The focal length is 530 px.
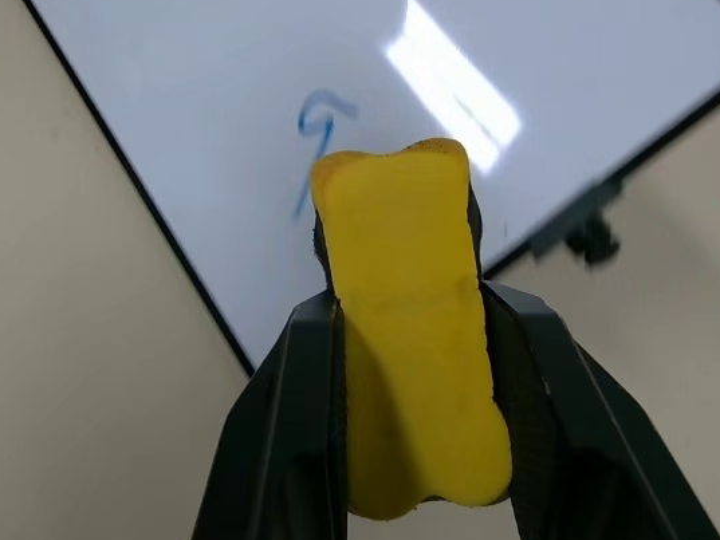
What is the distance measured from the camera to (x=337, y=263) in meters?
0.091

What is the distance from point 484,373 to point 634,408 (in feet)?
0.072

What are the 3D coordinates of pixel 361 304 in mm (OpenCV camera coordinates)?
(0, 6, 87)

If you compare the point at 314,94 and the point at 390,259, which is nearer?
the point at 390,259

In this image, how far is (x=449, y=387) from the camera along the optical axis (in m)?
0.082

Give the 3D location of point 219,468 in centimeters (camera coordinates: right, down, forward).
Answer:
(-1.6, 2.3, 6.2)

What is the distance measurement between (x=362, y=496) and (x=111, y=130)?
0.652 ft

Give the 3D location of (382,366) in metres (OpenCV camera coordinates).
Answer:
(0.004, 0.015, 0.084)

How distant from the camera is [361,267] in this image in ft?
0.293

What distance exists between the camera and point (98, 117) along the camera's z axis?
22.4 centimetres

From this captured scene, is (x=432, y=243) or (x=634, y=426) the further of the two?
(x=432, y=243)

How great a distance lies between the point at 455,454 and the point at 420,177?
0.153 ft

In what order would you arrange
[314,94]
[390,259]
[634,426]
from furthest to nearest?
[314,94] > [390,259] > [634,426]

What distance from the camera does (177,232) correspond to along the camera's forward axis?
20.8 centimetres

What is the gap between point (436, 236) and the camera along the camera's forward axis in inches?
3.54

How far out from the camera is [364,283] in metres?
0.088

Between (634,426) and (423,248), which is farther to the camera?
(423,248)

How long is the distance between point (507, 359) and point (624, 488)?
0.024 meters

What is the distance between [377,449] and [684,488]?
0.040 metres

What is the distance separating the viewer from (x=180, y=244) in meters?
0.208

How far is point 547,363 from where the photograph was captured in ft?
0.229

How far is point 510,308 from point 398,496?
0.109ft

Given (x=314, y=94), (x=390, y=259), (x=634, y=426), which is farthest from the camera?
(x=314, y=94)
